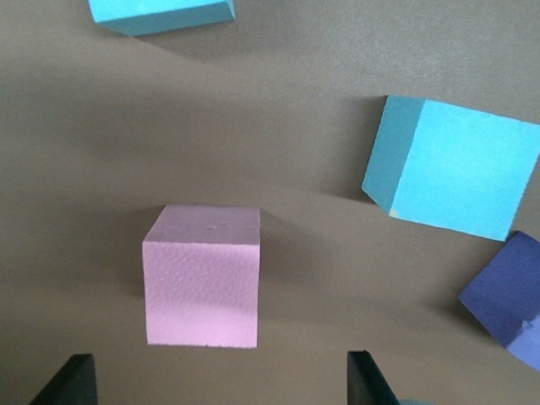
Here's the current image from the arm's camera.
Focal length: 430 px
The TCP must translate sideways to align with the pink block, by 1.2 cm to the left.
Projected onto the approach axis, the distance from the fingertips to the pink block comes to 4.8 cm.
